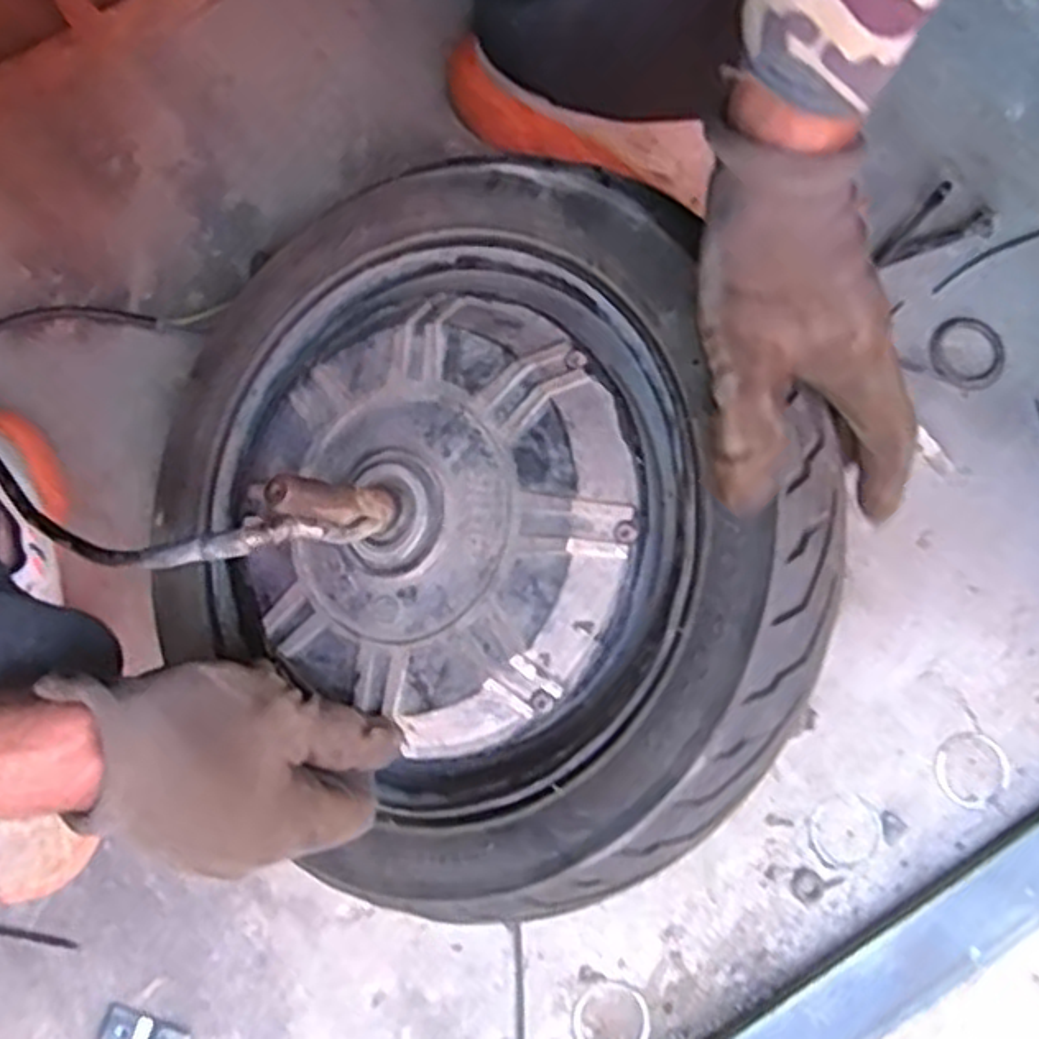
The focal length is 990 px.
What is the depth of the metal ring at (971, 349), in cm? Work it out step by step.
Edges: (927, 353), (1005, 354)
True span ≈ 5.0 cm
Apparent span = √((1005 − 927)² + (354 − 353)²) = 78 px
Depth = focal length × true span ÷ apparent span = 990 × 5.0 ÷ 78 = 63.5 cm
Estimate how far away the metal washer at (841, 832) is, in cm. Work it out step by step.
Edges: (806, 832), (883, 832)
True span ≈ 4.5 cm
Apparent span = 883 − 806 = 77 px
Depth = focal length × true span ÷ apparent span = 990 × 4.5 ÷ 77 = 57.9 cm
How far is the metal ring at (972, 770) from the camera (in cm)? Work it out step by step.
Edges: (972, 730), (972, 810)
True span ≈ 4.8 cm
Apparent span = 810 − 730 = 80 px
Depth = focal length × true span ÷ apparent span = 990 × 4.8 ÷ 80 = 59.4 cm
